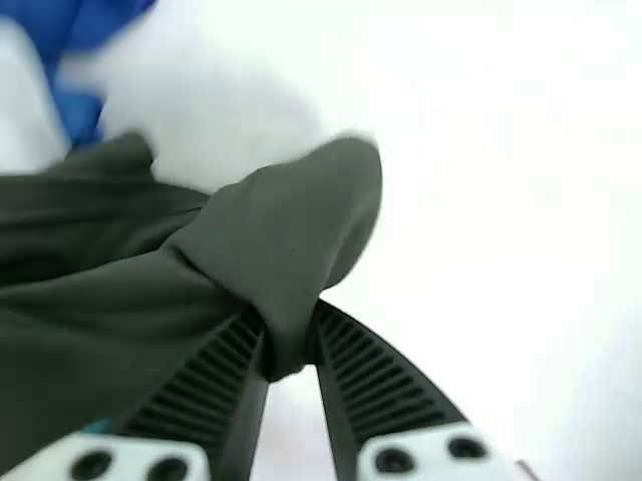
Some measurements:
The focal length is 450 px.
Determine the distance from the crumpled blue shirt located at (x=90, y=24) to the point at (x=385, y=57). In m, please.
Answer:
Close to 0.118 m.
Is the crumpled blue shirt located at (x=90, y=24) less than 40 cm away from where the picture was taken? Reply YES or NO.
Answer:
YES
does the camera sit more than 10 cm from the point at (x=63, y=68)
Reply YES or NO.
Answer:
YES
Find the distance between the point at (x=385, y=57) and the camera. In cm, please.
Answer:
I'd say 18.9 cm.
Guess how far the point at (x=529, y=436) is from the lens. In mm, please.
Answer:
About 264 mm from the camera.
